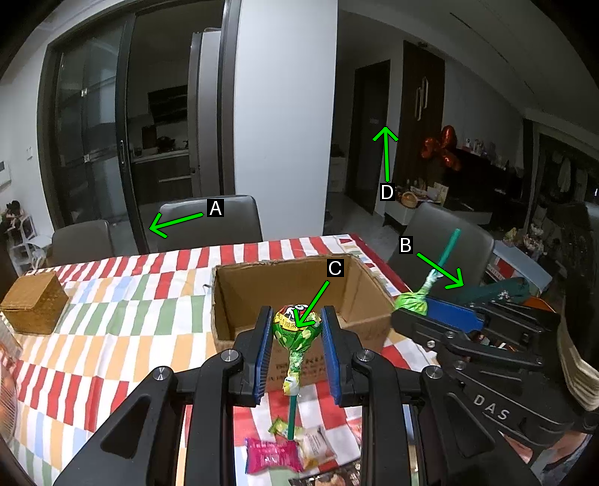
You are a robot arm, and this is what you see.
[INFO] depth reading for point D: 238.1 centimetres
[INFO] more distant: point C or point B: point B
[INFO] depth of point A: 237.8 centimetres
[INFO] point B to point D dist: 245.2 centimetres
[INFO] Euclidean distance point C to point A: 289.4 centimetres
